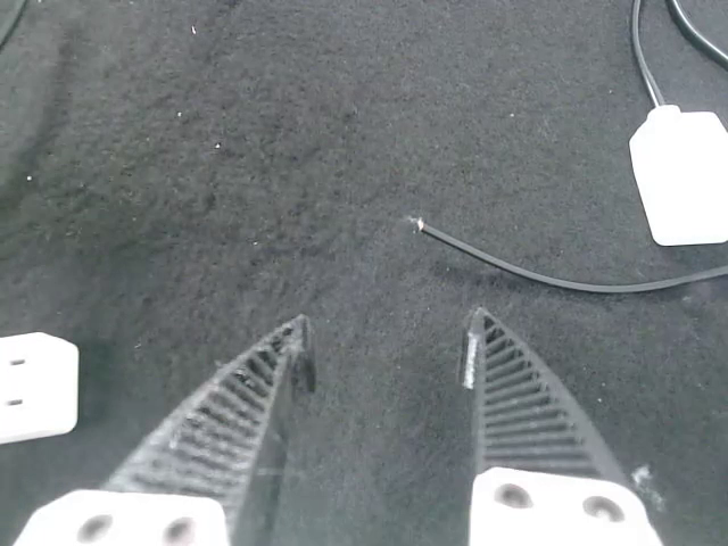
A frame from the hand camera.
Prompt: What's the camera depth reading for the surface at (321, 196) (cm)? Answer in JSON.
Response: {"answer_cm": 20.0}

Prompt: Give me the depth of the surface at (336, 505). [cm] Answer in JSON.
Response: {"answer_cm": 16.0}

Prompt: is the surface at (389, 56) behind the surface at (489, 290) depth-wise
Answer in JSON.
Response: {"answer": true}

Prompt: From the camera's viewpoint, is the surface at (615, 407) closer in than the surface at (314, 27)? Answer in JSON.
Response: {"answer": true}

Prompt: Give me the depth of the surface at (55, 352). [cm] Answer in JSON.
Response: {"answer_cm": 15.5}

